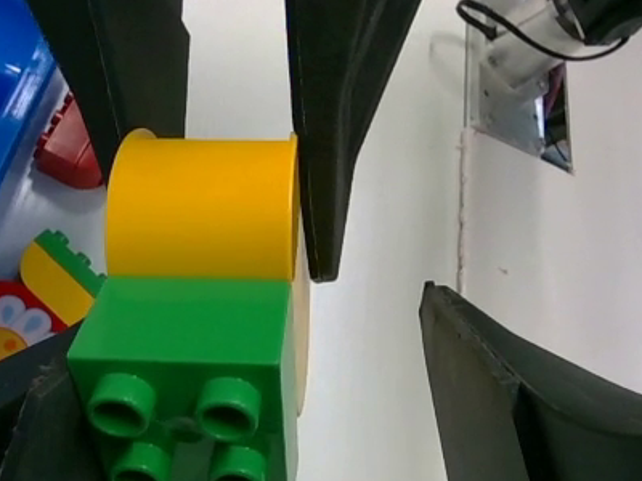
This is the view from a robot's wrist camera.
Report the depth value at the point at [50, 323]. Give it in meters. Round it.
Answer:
0.31 meters
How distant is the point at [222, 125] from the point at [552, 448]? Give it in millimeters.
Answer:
381 millimeters
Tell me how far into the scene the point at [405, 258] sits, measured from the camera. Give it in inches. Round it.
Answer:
19 inches
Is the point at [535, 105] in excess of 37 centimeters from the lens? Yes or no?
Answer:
Yes
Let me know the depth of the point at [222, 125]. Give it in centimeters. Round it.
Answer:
43 centimeters
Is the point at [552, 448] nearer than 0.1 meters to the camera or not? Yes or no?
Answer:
Yes
